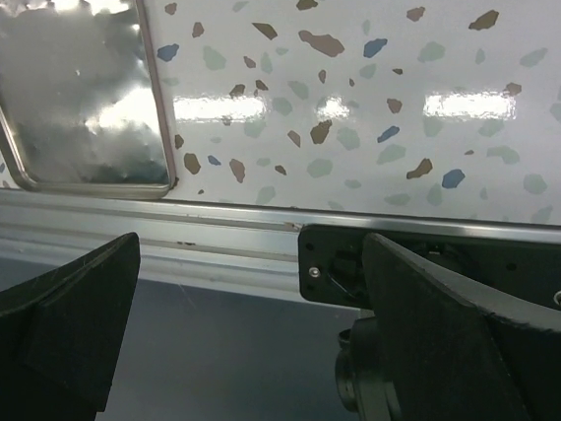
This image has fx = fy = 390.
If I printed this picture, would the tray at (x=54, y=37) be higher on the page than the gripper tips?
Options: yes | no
yes
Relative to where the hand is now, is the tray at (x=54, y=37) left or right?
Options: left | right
left
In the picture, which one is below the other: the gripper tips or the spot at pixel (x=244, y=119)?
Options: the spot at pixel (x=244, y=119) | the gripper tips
the gripper tips
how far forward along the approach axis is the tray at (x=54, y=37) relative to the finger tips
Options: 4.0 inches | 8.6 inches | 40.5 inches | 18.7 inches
8.6 inches
